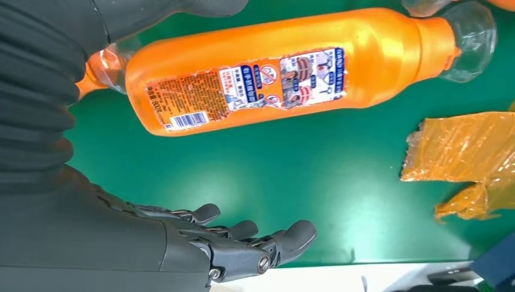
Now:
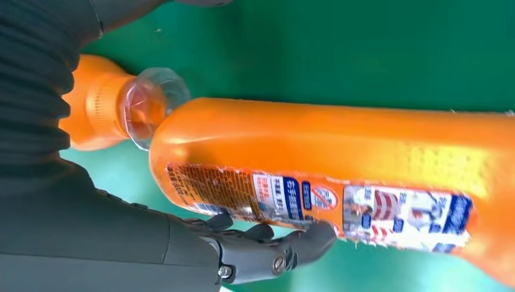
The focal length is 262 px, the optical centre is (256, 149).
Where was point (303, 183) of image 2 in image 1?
[254, 66]
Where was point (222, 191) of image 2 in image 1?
[196, 95]
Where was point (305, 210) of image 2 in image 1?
[258, 90]
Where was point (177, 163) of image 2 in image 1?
[155, 81]
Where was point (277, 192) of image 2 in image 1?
[238, 80]
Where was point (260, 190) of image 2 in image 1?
[226, 83]
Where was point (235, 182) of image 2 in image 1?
[206, 82]
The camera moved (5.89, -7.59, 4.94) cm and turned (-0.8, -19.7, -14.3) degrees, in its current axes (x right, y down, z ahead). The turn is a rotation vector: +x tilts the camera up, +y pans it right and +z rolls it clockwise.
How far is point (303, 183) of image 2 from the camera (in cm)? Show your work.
Same point in image 1: (254, 66)
Lens distortion: small
Without the rotation = (254, 66) rotated by (0.8, 19.7, 14.3) degrees = (370, 70)
Disparity in y = 70 - 183 = -113 px
Pixels from centre = 70 - 149 = -79 px
Depth = (focal length · move down - pixels from centre · move ahead) / disparity = (262 · (-7.59) - (-79) · 4.94) / (-113) = (-1988.58 - (-390.26)) / (-113) = -1598.32 / (-113) = 14.1 cm
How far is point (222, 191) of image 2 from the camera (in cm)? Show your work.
Same point in image 1: (196, 95)
Lens distortion: small
Without the rotation = (196, 95) rotated by (0.8, 19.7, 14.3) degrees = (302, 90)
Disparity in y = 90 - 191 = -101 px
Pixels from centre = 90 - 149 = -59 px
Depth = (focal length · move down - pixels from centre · move ahead) / disparity = (262 · (-7.59) - (-59) · 4.94) / (-101) = (-1988.58 - (-291.46)) / (-101) = -1697.12 / (-101) = 16.8 cm
